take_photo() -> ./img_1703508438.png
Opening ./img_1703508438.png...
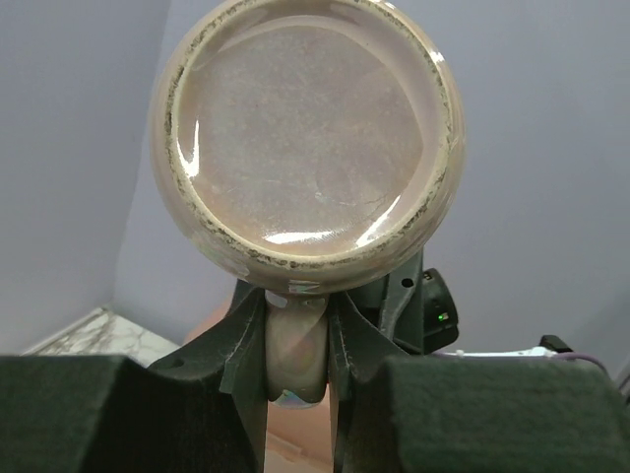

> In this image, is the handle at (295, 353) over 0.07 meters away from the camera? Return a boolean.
true
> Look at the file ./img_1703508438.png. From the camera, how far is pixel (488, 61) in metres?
0.610
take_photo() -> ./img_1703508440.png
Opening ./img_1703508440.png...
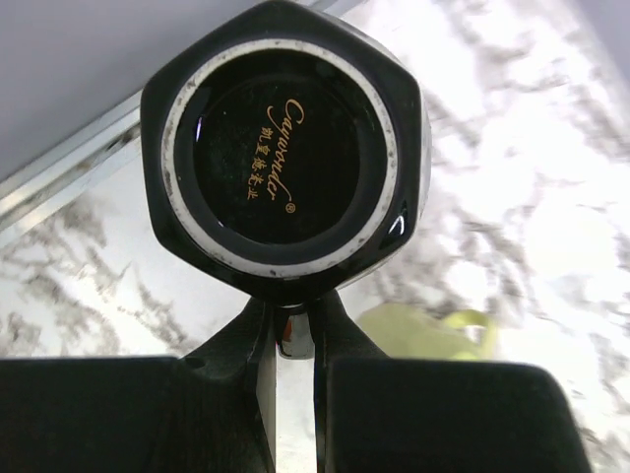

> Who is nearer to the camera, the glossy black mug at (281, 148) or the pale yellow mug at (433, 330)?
glossy black mug
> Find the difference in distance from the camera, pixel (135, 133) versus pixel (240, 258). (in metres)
0.213
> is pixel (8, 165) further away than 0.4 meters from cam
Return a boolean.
false
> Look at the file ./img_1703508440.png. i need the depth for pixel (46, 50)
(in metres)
0.244
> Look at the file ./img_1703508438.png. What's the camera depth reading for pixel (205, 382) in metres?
0.058
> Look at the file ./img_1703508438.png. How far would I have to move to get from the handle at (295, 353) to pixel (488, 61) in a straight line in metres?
0.654
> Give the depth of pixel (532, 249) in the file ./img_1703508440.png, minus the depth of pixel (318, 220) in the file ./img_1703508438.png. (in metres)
0.288
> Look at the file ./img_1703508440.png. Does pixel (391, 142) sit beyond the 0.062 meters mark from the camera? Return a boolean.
true
